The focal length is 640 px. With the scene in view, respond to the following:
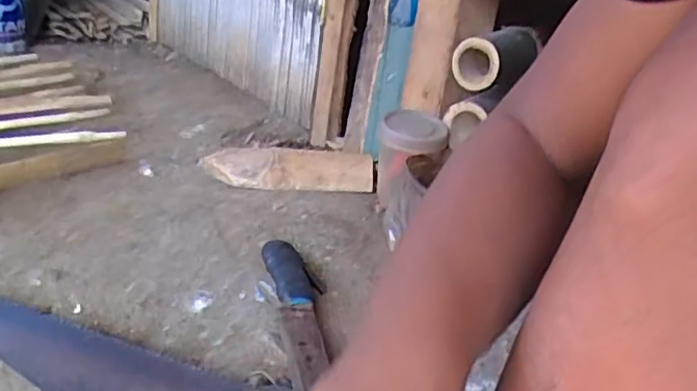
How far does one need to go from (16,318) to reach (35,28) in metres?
1.242

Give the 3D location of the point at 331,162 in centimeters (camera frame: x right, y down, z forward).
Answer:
(-2.8, -5.6, 107.7)

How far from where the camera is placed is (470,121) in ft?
3.186

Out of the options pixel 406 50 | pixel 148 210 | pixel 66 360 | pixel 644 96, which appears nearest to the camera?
pixel 644 96

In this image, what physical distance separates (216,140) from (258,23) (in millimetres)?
278

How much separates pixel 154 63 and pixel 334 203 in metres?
0.878

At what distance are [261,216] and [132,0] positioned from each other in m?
1.305

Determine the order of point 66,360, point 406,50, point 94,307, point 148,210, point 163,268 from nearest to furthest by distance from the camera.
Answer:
point 66,360 → point 94,307 → point 163,268 → point 148,210 → point 406,50

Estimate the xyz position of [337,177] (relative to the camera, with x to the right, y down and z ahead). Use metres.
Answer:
(-0.019, -0.030, 1.075)

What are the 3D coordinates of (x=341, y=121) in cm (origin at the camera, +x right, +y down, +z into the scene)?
(-1.4, -14.3, 124.3)

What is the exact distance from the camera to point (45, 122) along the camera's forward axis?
107.3 centimetres

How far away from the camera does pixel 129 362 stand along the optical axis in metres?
0.641

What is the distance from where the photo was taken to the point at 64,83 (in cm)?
123.7

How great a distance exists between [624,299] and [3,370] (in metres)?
0.631

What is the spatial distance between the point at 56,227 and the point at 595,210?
2.745 ft

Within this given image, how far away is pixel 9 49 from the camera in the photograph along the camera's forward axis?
163.3 centimetres

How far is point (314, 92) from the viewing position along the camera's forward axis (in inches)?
49.72

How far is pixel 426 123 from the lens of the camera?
39.52 inches

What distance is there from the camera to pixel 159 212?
0.979m

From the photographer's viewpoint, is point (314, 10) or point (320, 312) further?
point (314, 10)

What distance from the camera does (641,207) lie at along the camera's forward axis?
0.665 feet

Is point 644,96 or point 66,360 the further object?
point 66,360
